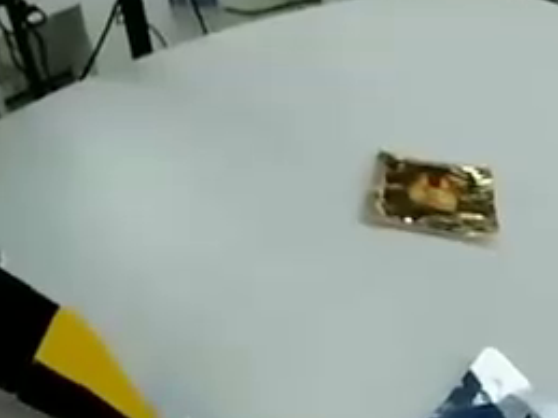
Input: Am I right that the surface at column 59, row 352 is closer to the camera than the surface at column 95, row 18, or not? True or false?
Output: True.
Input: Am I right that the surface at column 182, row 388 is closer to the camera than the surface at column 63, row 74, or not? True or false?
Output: True.
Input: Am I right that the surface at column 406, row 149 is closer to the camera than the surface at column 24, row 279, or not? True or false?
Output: False.
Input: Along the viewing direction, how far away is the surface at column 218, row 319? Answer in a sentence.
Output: The distance between the lens and the surface at column 218, row 319 is 16.6 cm.
